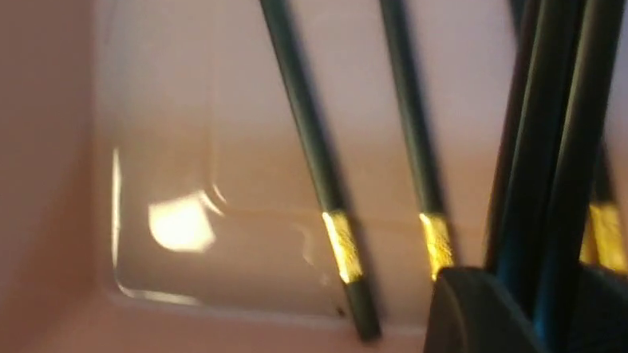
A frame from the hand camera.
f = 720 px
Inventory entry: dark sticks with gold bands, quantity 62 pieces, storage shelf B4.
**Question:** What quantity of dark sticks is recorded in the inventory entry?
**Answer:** 62 pieces

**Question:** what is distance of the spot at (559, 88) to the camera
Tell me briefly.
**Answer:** About 107 millimetres.

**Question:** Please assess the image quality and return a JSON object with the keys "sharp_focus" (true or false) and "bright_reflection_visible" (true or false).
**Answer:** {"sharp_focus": false, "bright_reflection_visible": true}

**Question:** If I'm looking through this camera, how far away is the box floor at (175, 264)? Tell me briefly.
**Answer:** Depth: 224 millimetres.

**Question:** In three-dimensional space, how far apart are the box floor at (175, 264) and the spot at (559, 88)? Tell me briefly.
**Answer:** I'd say 147 millimetres.

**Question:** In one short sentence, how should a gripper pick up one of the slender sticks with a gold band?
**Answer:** Close the gripper gently across the narrow width of the stick, taking care not to disturb its neighbours.

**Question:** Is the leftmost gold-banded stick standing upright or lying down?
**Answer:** Lying down

